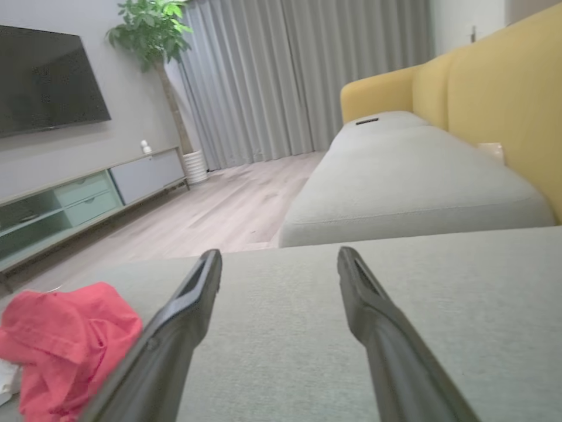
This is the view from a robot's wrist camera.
true distance the spot at pixel 211,290 to the spot at pixel 250,38:
408.9 cm
true distance the spot at pixel 246,75 to the spot at pixel 429,70:
255.6 cm
true distance the spot at pixel 523,315 to the spot at pixel 545,326:
1.7 cm
